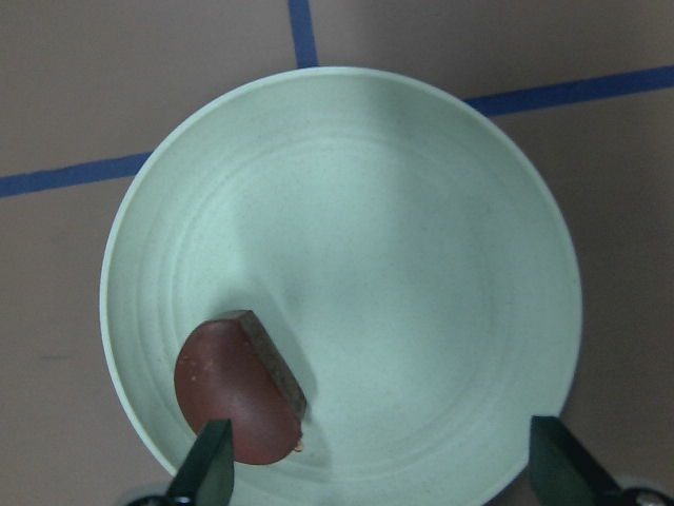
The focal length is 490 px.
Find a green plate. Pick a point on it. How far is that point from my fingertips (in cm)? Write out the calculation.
Where the fingertips would meet: at (377, 430), depth: about 16.0 cm
Green plate: at (348, 205), depth: about 22.0 cm
Ahead = object depth - fingertip depth = 22.0 - 16.0 = 6.0 cm
Right of the fingertips: about -0.9 cm
Down from the fingertips: about -8.0 cm
Total distance = sqrt(ahead^2 + right^2 + down^2) = sqrt(6.0^2 + (-0.9)^2 + (-8.0)^2) = 10.0 cm
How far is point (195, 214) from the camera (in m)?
0.22
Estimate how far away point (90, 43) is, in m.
0.23
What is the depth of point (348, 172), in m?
0.22
